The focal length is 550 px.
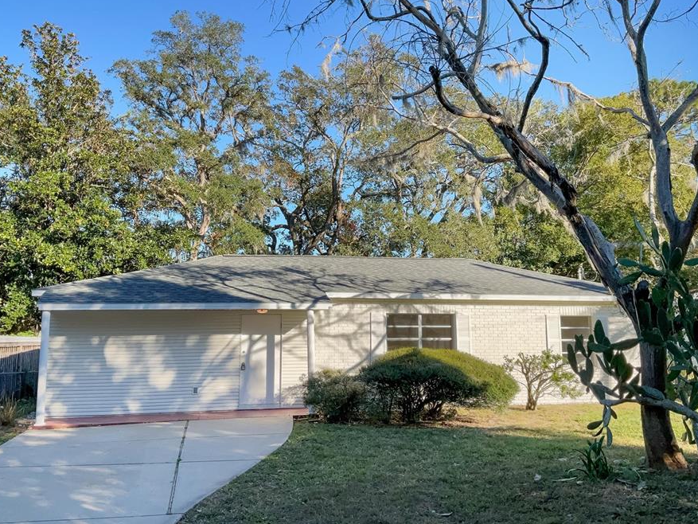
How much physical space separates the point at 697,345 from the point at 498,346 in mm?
9235

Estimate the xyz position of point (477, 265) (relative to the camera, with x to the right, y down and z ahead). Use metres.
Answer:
(3.96, 0.11, 17.07)

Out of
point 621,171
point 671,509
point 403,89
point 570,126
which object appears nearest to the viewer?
point 671,509

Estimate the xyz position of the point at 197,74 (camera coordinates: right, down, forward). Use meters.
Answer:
(-7.00, -8.68, 25.27)

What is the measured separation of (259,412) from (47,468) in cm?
533

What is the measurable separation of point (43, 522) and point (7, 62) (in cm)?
1899

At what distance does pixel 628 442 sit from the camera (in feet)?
28.3

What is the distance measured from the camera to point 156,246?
66.2ft

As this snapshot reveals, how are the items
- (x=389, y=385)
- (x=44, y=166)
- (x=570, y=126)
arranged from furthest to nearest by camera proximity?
(x=44, y=166) > (x=570, y=126) > (x=389, y=385)

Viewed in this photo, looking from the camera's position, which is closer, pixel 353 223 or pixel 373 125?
pixel 373 125

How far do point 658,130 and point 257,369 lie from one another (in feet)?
31.0

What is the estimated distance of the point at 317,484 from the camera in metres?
6.34

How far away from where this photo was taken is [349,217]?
26134mm

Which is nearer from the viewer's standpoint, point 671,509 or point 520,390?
point 671,509

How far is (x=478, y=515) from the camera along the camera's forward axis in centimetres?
512

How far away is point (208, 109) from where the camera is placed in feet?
83.8

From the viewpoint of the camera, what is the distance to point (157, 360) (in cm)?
1243

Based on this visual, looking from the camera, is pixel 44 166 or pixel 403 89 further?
pixel 44 166

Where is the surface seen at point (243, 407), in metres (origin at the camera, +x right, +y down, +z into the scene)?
(-2.42, 3.31, 12.69)

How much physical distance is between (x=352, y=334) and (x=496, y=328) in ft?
11.7

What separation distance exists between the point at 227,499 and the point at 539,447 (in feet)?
15.5

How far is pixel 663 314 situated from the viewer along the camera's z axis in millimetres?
4489

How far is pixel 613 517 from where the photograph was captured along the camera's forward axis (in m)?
4.80
